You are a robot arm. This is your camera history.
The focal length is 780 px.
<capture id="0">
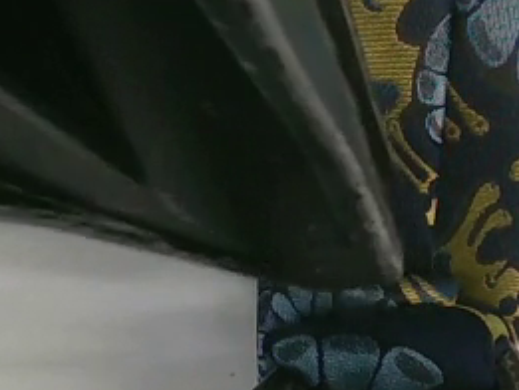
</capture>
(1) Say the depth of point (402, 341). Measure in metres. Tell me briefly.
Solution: It's 0.116 m away.
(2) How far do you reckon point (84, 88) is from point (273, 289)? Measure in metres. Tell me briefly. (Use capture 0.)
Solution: Estimated: 0.069 m.
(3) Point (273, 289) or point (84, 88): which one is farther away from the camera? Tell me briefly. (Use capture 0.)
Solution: I think point (273, 289).
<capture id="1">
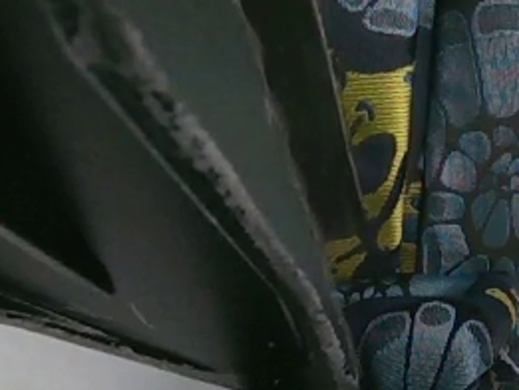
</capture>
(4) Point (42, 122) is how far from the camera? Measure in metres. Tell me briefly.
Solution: Maybe 0.062 m.
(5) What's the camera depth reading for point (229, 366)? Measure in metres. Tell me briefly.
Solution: 0.089 m or so.
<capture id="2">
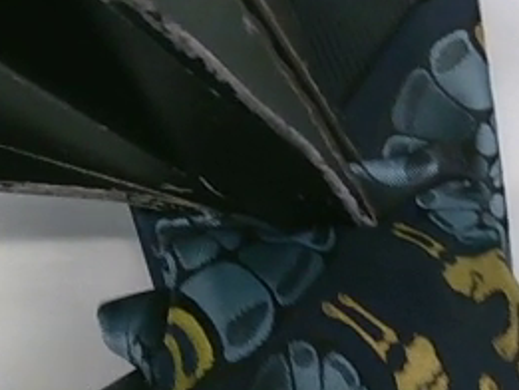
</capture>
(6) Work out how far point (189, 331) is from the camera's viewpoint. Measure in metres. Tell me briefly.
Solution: The depth is 0.132 m.
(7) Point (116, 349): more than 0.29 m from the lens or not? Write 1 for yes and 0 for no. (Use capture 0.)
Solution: 0
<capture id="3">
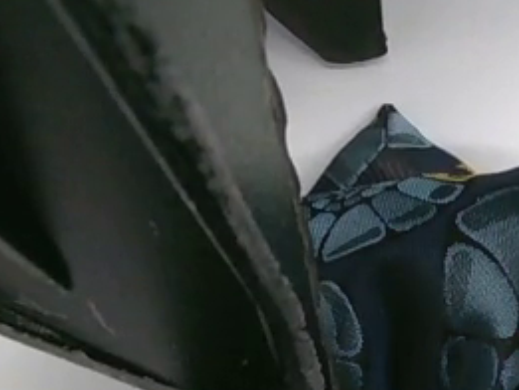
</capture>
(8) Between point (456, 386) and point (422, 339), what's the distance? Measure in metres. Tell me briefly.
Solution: ~0.009 m
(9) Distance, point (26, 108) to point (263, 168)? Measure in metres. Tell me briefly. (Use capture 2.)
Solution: ~0.033 m
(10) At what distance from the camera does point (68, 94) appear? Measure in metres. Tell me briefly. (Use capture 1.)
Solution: It's roughly 0.060 m from the lens.
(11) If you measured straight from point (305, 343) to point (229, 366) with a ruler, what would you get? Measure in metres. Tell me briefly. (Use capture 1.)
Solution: 0.009 m
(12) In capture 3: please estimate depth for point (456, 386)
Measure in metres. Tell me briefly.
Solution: Its depth is about 0.119 m.
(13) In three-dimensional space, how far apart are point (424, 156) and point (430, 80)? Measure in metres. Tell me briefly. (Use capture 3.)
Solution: Estimated: 0.023 m.
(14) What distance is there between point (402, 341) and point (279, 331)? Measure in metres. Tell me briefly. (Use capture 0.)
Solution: Straight line: 0.024 m.
